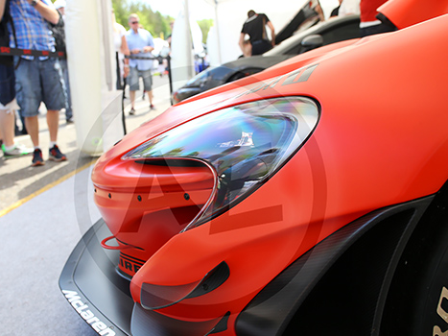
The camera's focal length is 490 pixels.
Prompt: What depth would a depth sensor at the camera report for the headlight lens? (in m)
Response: 1.21 m

